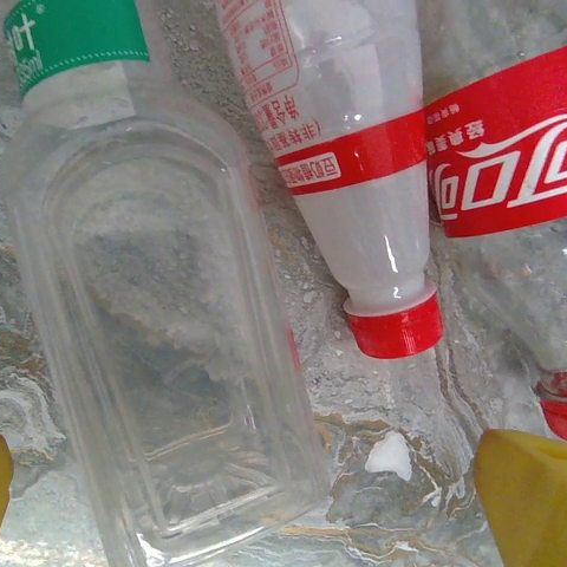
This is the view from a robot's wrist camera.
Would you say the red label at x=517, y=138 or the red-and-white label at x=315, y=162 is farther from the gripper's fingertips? The red label.
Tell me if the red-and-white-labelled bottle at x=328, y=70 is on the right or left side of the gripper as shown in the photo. Right.
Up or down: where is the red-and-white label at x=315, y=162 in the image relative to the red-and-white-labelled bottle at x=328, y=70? Down.
